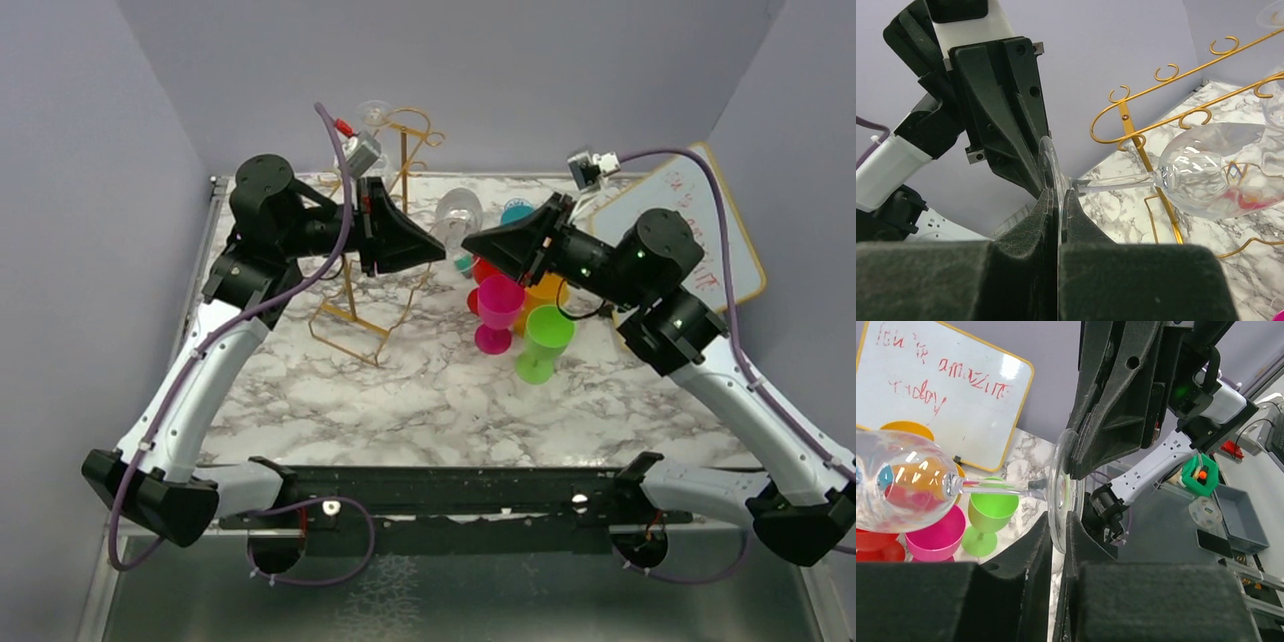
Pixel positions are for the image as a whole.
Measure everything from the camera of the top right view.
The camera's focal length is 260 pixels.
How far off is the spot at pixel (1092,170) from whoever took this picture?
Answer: 0.847 meters
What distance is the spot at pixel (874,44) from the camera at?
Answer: 0.548 meters
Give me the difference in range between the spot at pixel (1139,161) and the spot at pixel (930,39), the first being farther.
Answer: 0.531 meters
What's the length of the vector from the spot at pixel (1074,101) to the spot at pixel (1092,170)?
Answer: 0.226 meters
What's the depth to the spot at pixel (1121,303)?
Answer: 0.028 meters
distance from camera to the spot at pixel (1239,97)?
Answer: 0.740 meters
